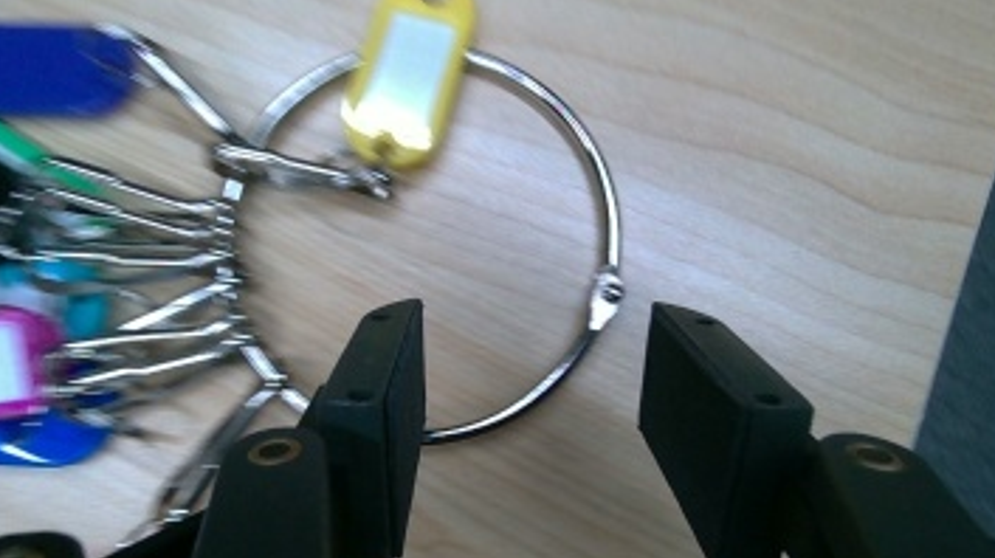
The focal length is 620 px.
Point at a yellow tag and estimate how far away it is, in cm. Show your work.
Position in the image: (398, 97)
Edge pixels: (364, 61), (458, 90)
Size in the image = sqrt((458 - 364)^2 + (90 - 61)^2) = 98 px
Actual size ≈ 2.1 cm
Depth = focal length * actual size / size in the image = 620 * 2.1 / 98 = 13.3 cm
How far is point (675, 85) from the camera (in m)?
0.14
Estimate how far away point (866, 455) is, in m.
0.07
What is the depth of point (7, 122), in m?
0.13
